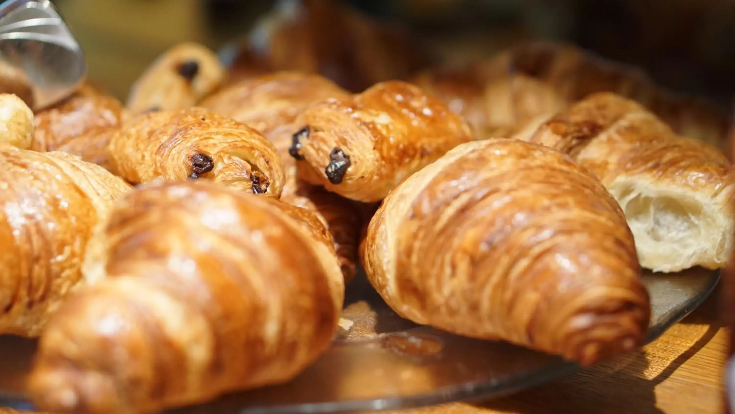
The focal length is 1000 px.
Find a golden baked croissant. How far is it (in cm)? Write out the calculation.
Position in the image: (557, 89)
Opposite edges: (418, 76), (725, 113)
Size in the image = √((725 - 418)² + (113 - 76)²) = 309 px
Real size ≈ 14.0 cm
Distance from the camera = focal length · real size / size in the image = 1000 · 14.0 / 309 = 45.3 cm
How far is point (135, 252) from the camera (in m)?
0.27
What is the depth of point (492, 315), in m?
0.28
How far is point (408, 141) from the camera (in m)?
0.33
